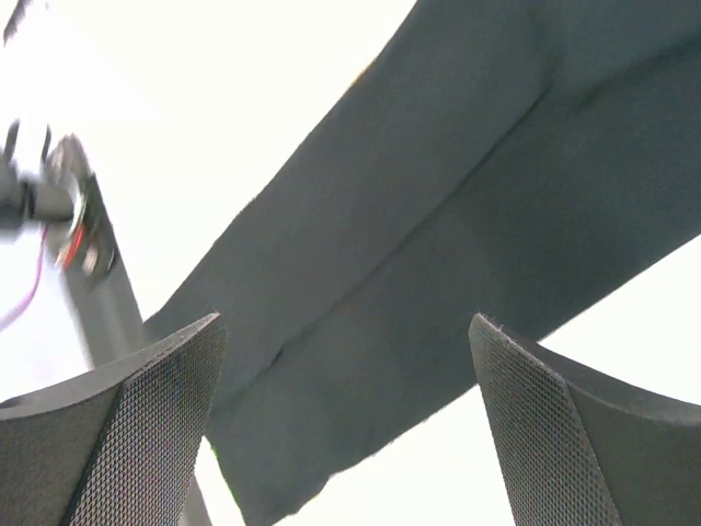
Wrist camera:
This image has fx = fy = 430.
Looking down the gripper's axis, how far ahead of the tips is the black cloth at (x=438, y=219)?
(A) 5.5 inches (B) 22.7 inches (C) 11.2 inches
(A) 5.5 inches

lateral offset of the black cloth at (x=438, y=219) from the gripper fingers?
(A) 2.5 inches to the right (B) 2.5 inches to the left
(A) 2.5 inches to the right

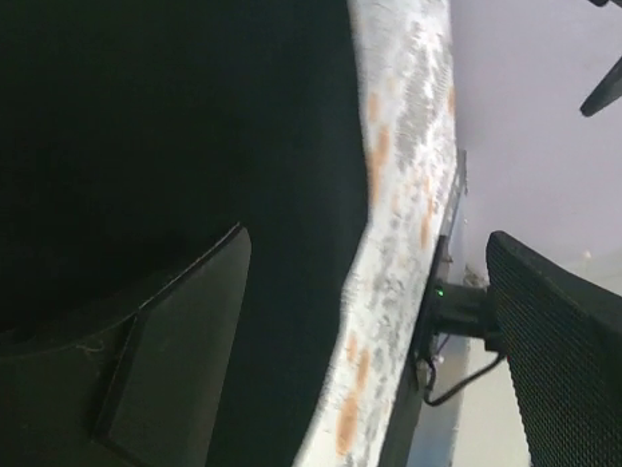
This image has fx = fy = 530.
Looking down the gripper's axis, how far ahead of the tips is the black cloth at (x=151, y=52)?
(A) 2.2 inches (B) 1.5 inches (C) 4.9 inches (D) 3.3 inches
(B) 1.5 inches

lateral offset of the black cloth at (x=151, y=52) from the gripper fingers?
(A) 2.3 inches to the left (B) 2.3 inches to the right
(A) 2.3 inches to the left

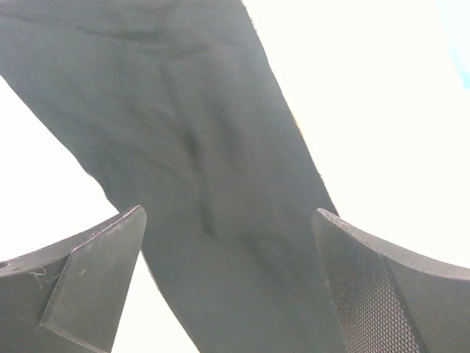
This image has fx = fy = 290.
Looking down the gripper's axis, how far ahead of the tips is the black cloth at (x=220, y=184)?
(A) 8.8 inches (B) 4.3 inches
(B) 4.3 inches

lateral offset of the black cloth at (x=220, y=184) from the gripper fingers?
0.3 inches to the left

